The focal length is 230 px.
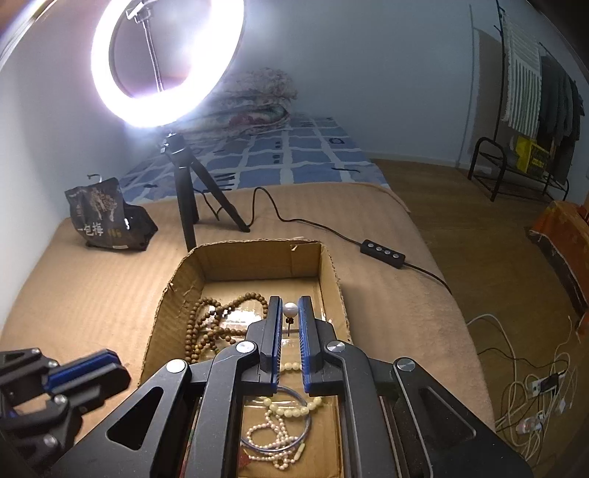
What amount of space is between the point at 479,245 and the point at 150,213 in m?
1.26

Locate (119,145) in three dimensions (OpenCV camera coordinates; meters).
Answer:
(-0.762, -0.444, 0.728)

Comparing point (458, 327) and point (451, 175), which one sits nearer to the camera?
point (458, 327)

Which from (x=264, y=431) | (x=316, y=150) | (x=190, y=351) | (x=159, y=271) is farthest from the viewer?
(x=316, y=150)

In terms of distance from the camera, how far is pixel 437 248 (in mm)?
800

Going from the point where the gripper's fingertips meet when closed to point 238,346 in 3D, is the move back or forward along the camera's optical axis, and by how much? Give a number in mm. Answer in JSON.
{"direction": "back", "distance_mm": 49}

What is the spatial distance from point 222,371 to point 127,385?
0.268ft

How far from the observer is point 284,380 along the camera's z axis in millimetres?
195

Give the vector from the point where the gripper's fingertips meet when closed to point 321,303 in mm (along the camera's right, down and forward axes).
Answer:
(36, 33, 128)

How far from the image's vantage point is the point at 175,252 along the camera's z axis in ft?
1.17

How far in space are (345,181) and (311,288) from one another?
347mm

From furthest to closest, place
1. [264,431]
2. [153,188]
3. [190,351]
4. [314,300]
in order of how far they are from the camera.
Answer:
[153,188] > [314,300] > [190,351] > [264,431]

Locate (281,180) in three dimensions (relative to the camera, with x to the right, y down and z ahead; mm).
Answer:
(-20, -160, 551)

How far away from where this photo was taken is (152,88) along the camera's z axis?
0.20 meters

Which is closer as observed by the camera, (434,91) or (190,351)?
(190,351)

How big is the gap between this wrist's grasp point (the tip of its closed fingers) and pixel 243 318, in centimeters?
13.9

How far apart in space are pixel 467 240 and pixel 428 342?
0.91 metres

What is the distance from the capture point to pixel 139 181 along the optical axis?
0.68 m

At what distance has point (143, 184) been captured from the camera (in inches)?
25.33

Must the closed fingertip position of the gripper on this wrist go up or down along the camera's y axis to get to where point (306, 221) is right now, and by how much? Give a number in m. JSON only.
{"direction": "up", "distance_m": 0.077}

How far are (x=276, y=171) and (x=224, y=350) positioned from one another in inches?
22.63

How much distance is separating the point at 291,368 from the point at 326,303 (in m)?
0.08

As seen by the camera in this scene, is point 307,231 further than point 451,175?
No

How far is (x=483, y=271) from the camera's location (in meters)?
0.67

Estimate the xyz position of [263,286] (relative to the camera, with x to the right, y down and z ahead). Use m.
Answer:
(-0.034, 0.053, 0.286)

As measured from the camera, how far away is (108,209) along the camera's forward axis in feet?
1.06

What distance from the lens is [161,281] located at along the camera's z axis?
1.006ft
